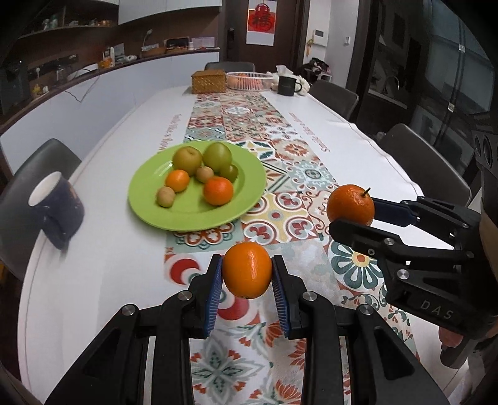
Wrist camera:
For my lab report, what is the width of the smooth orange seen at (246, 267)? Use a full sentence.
The physical width of the smooth orange seen at (246, 267) comes out to 2.8 cm.
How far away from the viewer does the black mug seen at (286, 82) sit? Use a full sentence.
Seen from the camera, the black mug seen at (286, 82) lies at a depth of 73.9 cm.
